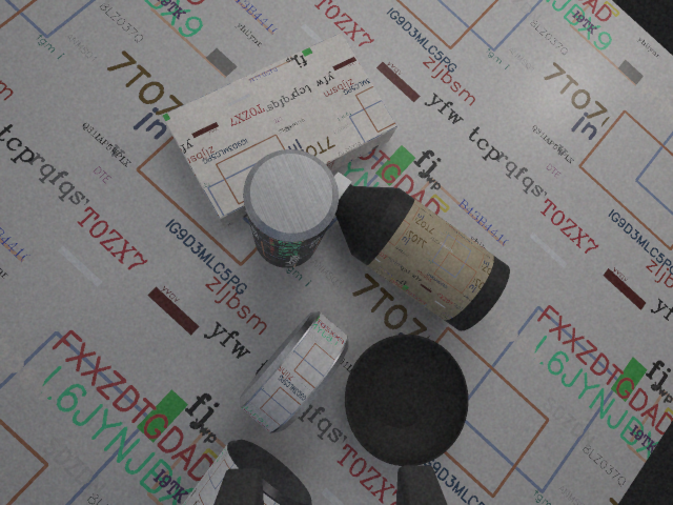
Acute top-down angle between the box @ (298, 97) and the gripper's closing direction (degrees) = 30
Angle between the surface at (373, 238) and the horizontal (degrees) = 36
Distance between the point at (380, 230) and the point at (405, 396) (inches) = 5.6
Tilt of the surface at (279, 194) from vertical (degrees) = 90
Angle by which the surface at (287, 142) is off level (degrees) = 0
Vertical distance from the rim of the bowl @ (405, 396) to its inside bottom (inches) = 0.9
